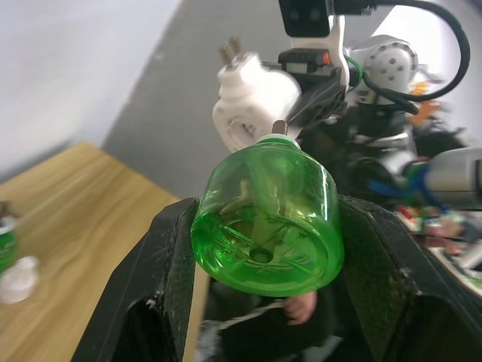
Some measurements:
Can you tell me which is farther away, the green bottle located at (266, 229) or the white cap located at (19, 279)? white cap
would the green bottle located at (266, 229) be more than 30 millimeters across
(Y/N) Y
